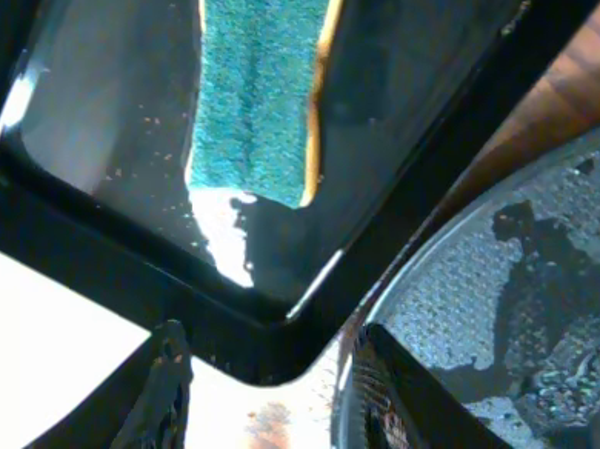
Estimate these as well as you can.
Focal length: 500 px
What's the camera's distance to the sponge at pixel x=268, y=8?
Somewhere near 0.187 m.

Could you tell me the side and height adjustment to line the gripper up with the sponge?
0.000 m to the right and 0.045 m up to line up with the sponge.

